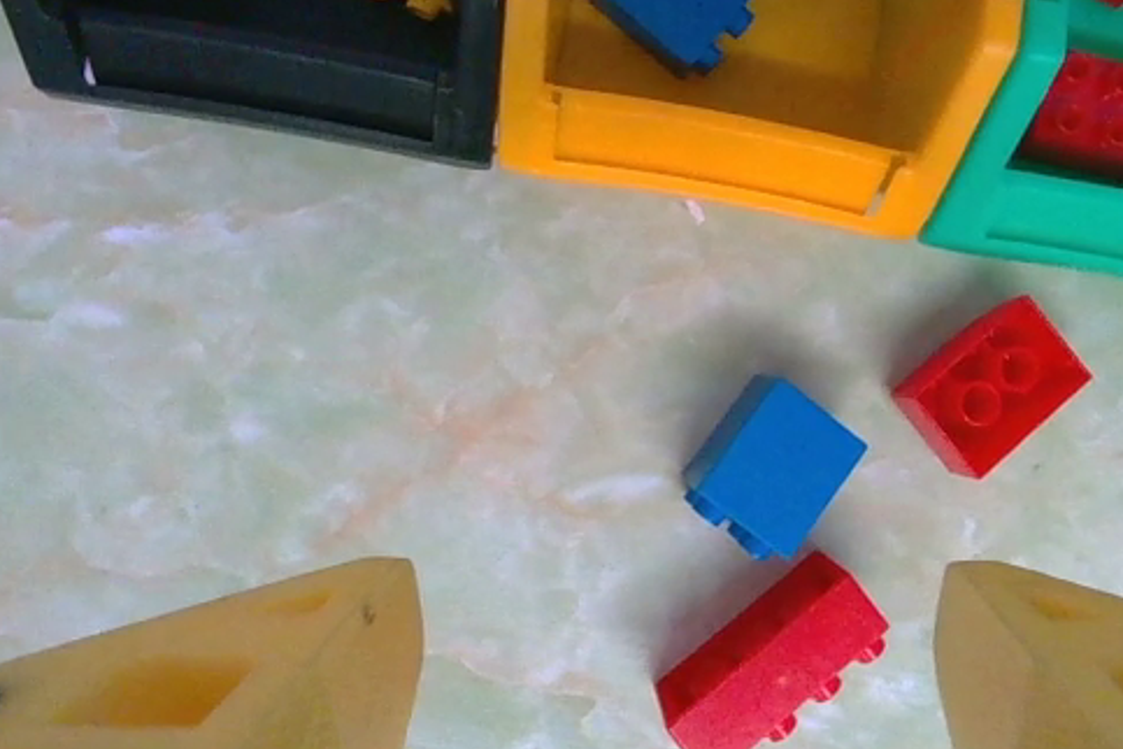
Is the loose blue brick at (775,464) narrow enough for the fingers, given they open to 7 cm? yes
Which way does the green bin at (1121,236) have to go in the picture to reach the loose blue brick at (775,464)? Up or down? down
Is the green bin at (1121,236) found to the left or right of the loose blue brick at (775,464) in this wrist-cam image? right
